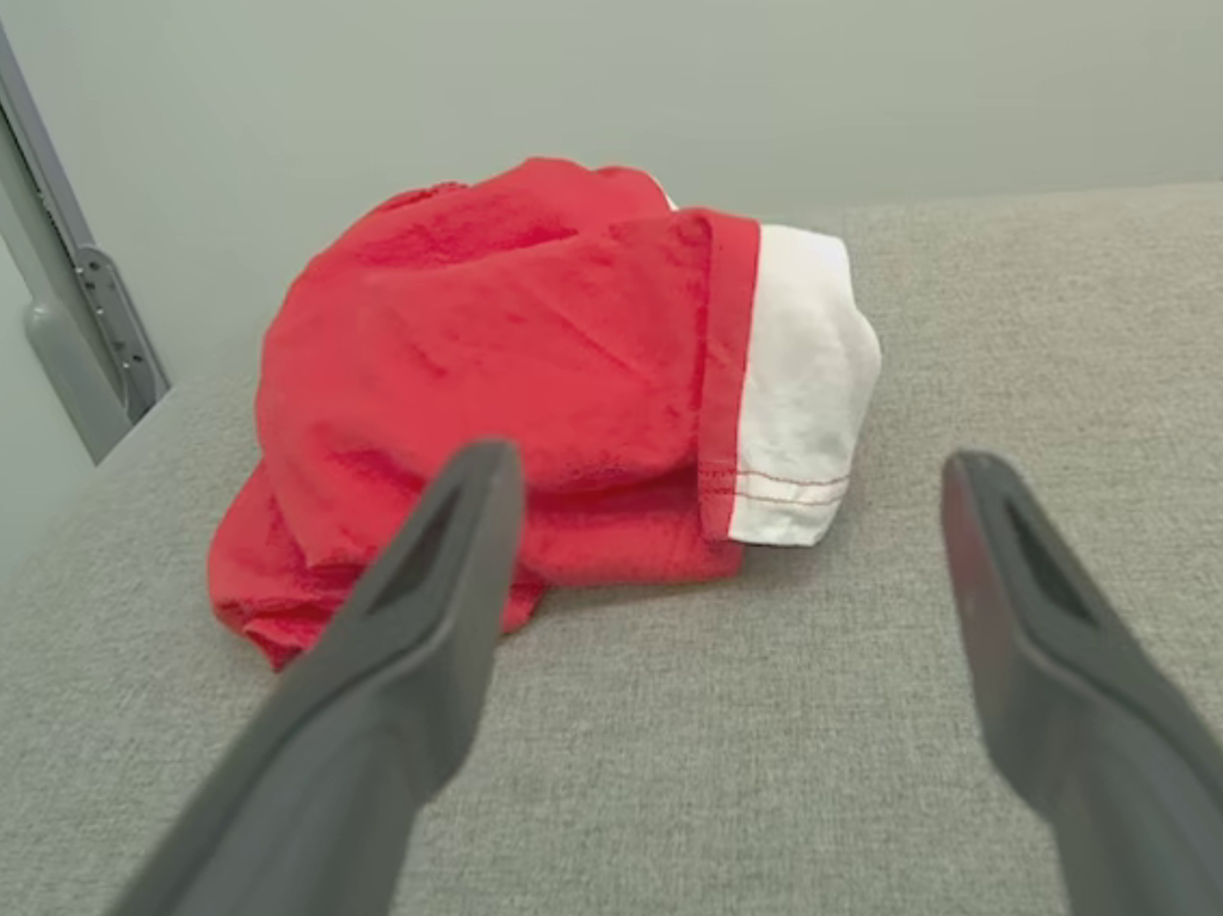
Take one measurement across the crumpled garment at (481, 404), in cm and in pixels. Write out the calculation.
Real size ≈ 16.8 cm
Endpoints: (257, 461), (860, 309)
Size in pixels = √((860 − 257)² + (461 − 309)²) = 622 px
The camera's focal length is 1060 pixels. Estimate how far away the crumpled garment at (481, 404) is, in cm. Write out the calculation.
Depth = focal length × real size ÷ size in pixels = 1060 × 16.8 ÷ 622 = 28.6 cm
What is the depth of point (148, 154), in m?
0.877
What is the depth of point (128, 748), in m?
0.265
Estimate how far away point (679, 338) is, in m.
0.274
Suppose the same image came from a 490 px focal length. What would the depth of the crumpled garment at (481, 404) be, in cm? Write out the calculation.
Depth = focal length × real size ÷ size in pixels = 490 × 16.8 ÷ 622 = 13.2 cm
